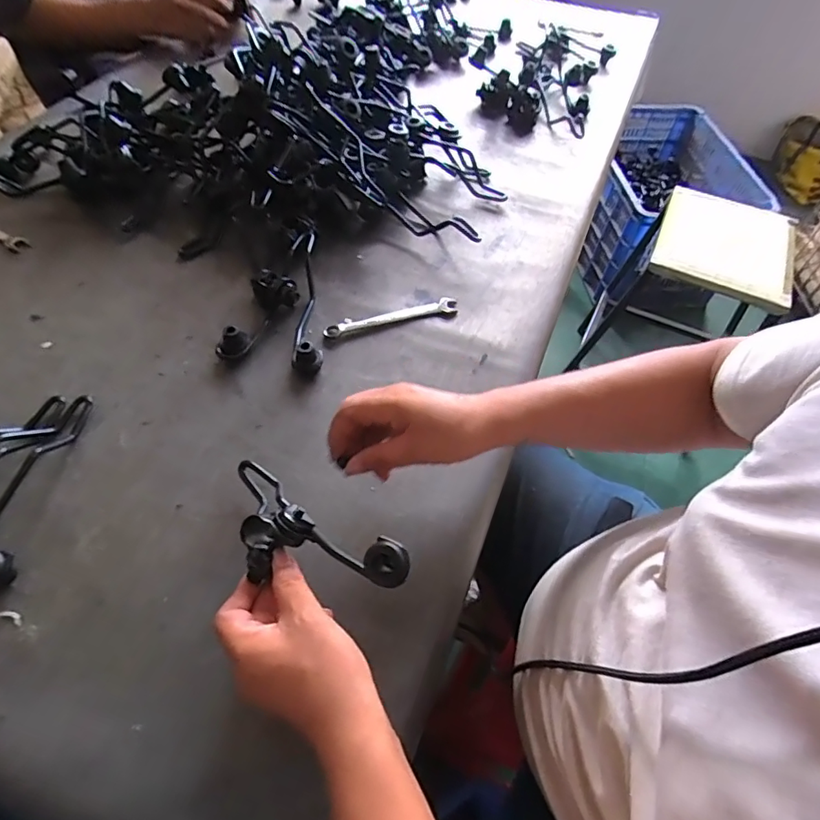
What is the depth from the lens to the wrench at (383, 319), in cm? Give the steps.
Edges: (323, 333), (456, 304)
Physical size across the line of sight ~ 16.7 cm
Size in the image = sqrt((456 - 323)**2 + (333 - 304)**2) = 136 px
Focal length ~ 490 px
Depth = focal length * physical size / size in the image = 490 * 16.7 / 136 = 60.2 cm
